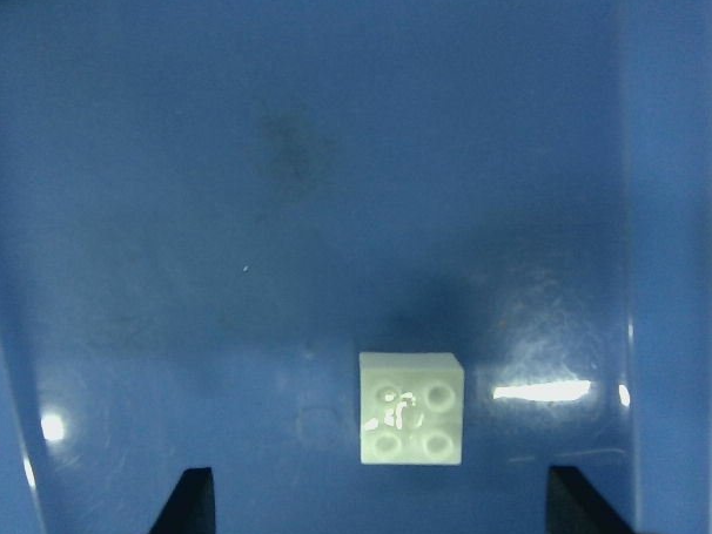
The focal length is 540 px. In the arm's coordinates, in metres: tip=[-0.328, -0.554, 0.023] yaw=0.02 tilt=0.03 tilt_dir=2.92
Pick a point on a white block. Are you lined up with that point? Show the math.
White block: at (411, 391)
Spot straight below the gripper: (380, 454)
Error right in the picture ~ 0.010 m
Error up in the picture ~ 0.021 m
Picture right, in the arm's axes = (cos(yaw), sin(yaw)) = (cos(0.02), sin(0.02)) = (1.000, 0.020)
Picture up, in the arm's axes = (-sin(yaw), cos(yaw)) = (-0.020, 1.000)
Move = error right * picture right + error up * picture up = 0.010 * (1.000, 0.020) + 0.021 * (-0.020, 1.000) = (0.010, 0.021) m
New position = tip + move = (-0.328, -0.554) + (0.010, 0.021) = (-0.318, -0.533) m
Distance to move = sqrt(0.010**2 + 0.021**2) = 0.023 m
Lined up (within 0.02 m)? 0.023 >= 0.02, so no
